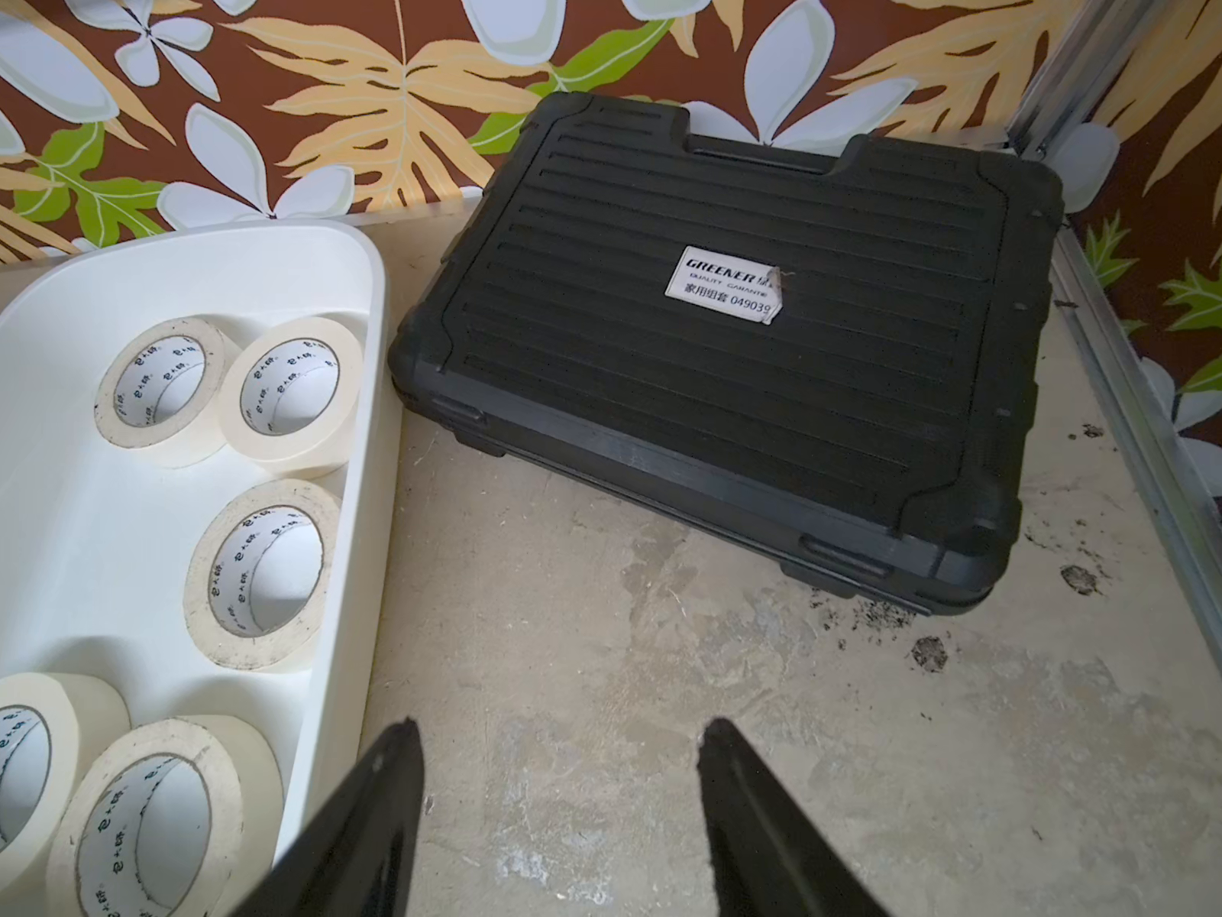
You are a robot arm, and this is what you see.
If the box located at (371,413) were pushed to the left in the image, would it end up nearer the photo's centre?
no

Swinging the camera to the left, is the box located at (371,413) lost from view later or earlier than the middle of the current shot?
later

